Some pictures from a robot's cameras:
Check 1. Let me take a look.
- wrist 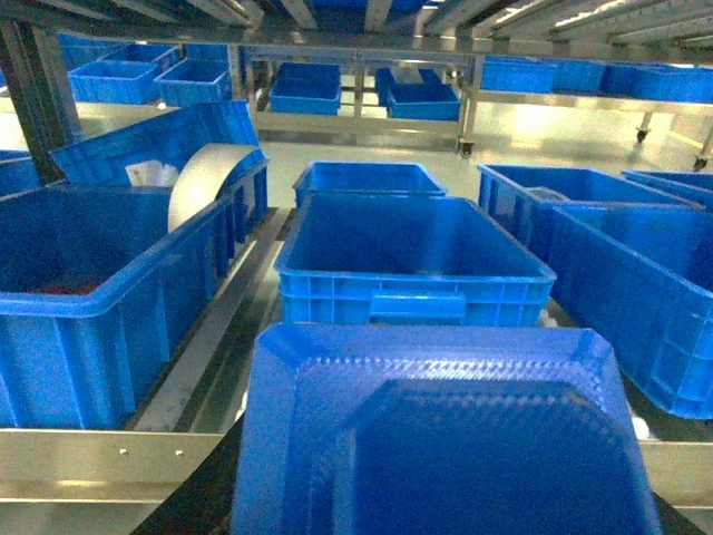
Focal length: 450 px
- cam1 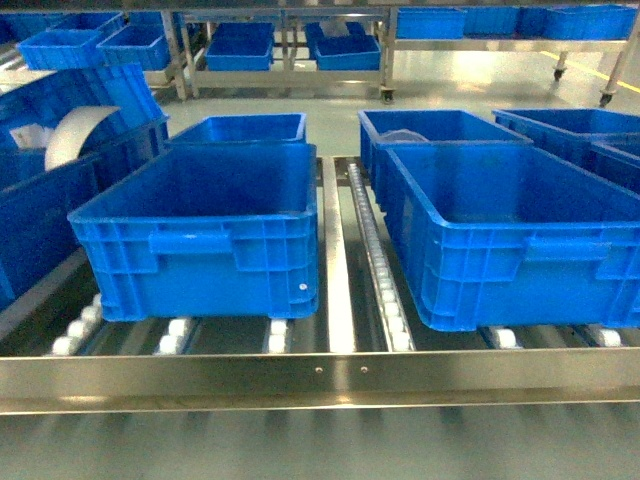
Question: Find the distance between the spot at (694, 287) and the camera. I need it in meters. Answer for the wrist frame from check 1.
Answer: 0.500 m

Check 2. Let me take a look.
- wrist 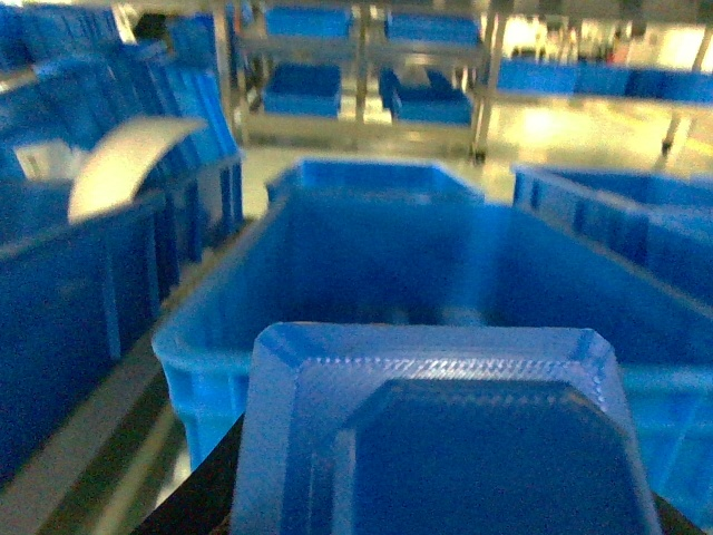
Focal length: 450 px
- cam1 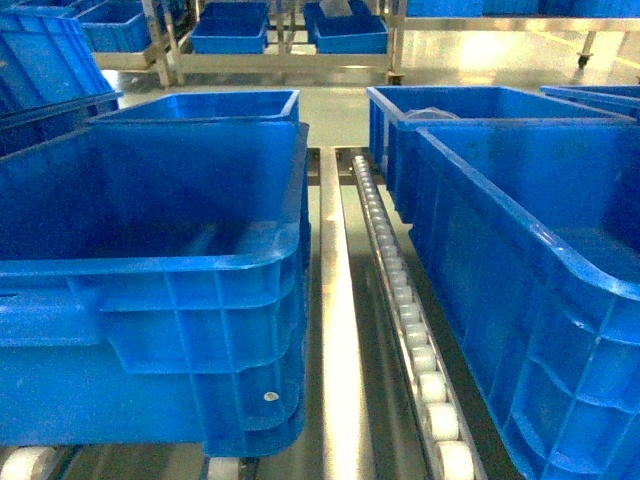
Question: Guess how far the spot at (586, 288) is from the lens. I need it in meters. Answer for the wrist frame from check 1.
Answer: 0.732 m

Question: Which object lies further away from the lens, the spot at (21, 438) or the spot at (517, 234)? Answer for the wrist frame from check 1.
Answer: the spot at (517, 234)

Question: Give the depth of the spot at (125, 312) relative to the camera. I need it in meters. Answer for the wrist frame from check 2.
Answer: 0.485 m

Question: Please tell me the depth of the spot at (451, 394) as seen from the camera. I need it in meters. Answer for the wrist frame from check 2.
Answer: 0.068 m

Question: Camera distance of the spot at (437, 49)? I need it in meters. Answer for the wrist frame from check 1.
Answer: 1.068 m

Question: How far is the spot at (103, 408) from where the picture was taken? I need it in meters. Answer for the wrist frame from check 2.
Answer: 0.410 m

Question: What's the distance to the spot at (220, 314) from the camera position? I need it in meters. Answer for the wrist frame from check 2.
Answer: 0.289 m

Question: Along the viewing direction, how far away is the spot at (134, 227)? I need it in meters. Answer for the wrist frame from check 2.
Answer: 0.495 m

